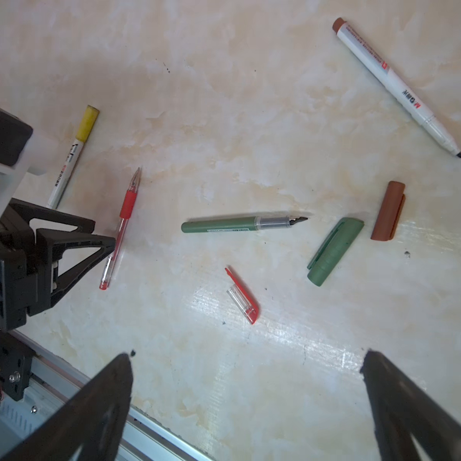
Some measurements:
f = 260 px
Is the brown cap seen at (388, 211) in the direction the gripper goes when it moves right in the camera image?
yes

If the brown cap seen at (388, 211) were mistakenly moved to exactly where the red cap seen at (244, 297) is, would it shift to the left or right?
left

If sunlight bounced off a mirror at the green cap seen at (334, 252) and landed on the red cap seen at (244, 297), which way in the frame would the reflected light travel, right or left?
left

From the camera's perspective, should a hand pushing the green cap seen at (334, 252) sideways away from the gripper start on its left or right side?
left

